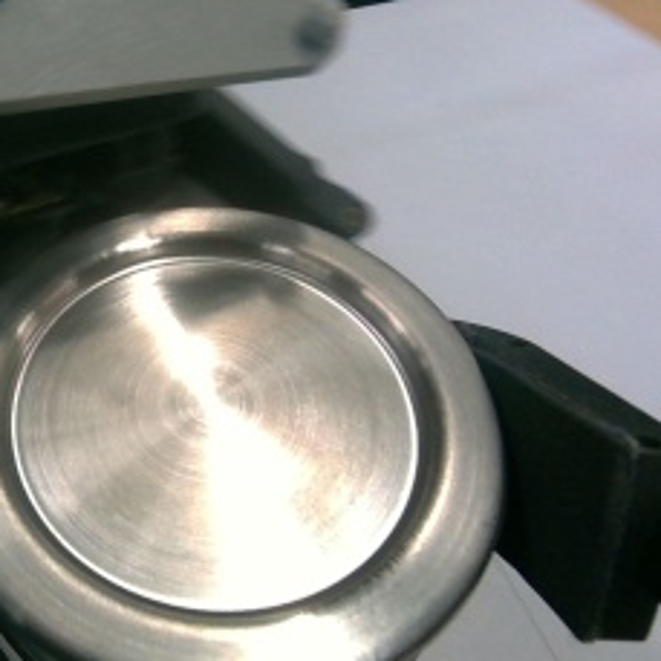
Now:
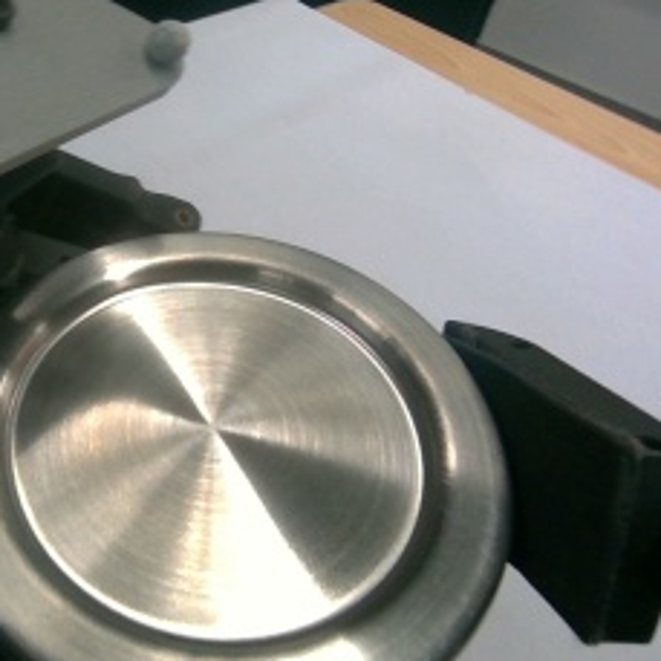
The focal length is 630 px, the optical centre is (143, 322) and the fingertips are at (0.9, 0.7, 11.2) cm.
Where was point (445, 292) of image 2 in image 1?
[647, 315]
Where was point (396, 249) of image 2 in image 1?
[602, 260]
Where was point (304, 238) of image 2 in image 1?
[494, 235]
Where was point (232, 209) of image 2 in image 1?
[419, 200]
